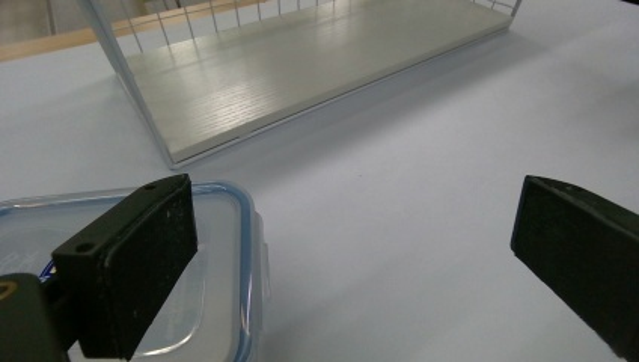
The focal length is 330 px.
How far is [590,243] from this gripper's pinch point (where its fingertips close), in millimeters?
65

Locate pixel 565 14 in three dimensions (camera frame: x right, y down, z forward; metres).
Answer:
(0.305, -0.207, 0.402)

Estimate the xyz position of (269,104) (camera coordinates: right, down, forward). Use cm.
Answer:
(-4.0, -6.0, 25.9)

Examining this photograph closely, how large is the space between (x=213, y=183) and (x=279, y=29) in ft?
0.694

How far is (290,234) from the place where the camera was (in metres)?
0.196

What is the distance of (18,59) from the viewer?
0.319 m

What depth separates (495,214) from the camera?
0.207 metres

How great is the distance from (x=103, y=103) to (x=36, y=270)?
6.09 inches

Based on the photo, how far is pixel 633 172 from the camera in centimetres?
23.2

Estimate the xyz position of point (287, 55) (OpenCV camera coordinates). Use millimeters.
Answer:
(-31, -121, 313)

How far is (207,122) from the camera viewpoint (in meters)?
0.242

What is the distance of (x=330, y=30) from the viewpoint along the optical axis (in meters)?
0.348

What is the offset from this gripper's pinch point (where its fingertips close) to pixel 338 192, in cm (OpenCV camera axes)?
(0.3, 0.5, 10.7)

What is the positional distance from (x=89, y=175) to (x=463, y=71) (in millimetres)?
331

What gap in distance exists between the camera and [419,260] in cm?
18.7

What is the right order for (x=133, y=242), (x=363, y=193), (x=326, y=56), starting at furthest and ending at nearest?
(x=326, y=56) → (x=363, y=193) → (x=133, y=242)

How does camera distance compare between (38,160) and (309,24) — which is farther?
(309,24)

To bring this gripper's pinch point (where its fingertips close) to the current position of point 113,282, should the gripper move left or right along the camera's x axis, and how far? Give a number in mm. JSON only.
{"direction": "left", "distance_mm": 47}

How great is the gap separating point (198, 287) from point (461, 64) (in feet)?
1.023

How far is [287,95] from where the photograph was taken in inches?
10.54

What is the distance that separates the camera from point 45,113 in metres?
0.265

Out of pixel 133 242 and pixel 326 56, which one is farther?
pixel 326 56

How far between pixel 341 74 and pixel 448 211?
0.154m

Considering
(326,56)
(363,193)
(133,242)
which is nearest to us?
(133,242)

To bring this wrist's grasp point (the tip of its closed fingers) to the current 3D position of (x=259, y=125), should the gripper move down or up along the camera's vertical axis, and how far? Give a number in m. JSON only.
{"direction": "up", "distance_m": 0.044}

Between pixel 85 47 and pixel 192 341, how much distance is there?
0.334 m

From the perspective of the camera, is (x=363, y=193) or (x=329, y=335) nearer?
(x=329, y=335)
